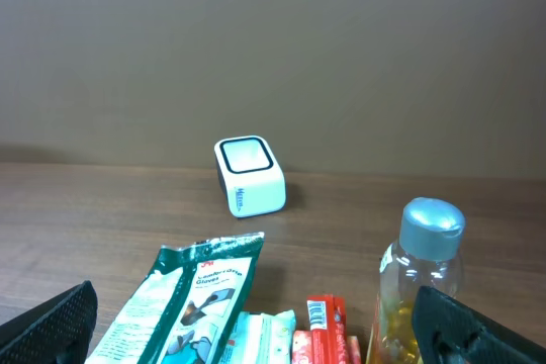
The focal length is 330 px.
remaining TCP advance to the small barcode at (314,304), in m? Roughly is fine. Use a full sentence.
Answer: Along the tool axis, the small barcode at (314,304) sits beyond the tool tip by 0.15 m.
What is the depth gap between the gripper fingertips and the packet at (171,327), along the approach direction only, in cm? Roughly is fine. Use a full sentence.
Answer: In the pointing direction, the distance still to close between the jaws and the packet at (171,327) is 14 cm.
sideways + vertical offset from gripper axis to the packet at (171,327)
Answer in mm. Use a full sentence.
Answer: The in-plane displacement from the gripper axis to the packet at (171,327) amounts to 75 mm to the left and 169 mm down.
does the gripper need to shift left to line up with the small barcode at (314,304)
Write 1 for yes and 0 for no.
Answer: 0
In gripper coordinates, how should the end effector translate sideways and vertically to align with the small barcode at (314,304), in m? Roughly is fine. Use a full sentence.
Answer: To center the small barcode at (314,304) on the tool axis, the gripper moves 0.05 m to the right and 0.15 m down.
